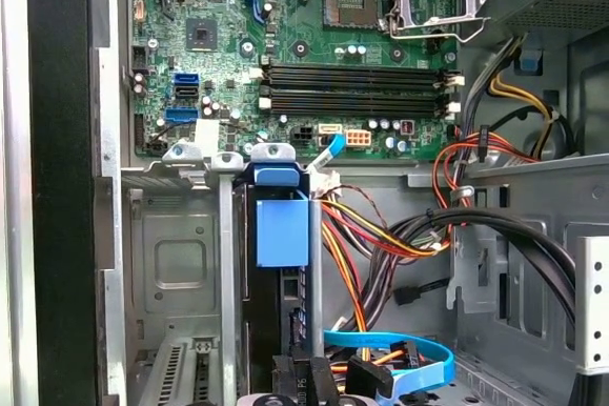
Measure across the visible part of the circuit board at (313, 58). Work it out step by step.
Actual size: about 24.2 cm
Edge pixels: (133, 58), (453, 58)
Size in pixels = 453 - 133 = 320 px
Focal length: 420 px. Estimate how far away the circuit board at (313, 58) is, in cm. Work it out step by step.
Depth = focal length * actual size / size in pixels = 420 * 24.2 / 320 = 31.8 cm
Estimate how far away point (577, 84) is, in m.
0.343
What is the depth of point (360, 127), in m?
0.313
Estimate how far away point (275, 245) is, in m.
0.164
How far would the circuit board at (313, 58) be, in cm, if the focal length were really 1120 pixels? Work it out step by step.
Depth = focal length * actual size / size in pixels = 1120 * 24.2 / 320 = 84.7 cm
